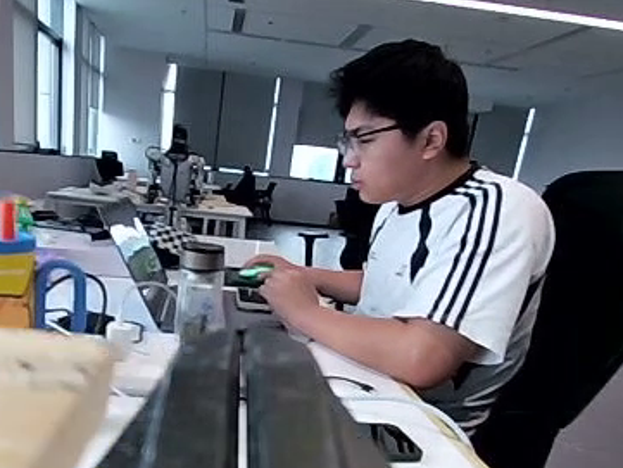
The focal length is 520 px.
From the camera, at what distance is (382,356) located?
32.57 inches

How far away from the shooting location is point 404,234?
1007mm

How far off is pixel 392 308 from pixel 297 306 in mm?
170

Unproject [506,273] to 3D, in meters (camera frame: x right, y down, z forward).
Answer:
(0.296, 0.067, 0.871)

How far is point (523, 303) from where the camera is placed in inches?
35.85

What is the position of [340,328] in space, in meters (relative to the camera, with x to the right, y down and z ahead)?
(0.050, 0.161, 0.894)

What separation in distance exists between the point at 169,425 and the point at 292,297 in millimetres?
945

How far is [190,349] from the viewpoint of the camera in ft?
0.28

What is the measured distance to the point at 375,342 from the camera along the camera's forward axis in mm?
842

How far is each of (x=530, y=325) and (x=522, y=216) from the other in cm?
18.0

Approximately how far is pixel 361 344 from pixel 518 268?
0.866 ft

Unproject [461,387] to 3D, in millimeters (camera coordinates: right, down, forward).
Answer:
(255, 264, 916)

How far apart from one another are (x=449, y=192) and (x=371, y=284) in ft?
0.71

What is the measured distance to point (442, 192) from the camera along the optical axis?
99.0 centimetres

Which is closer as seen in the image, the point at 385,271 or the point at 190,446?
the point at 190,446

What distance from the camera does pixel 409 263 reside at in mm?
973

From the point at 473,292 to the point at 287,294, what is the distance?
0.33 meters

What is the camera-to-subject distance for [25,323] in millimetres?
485

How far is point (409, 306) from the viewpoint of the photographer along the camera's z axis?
3.004 ft
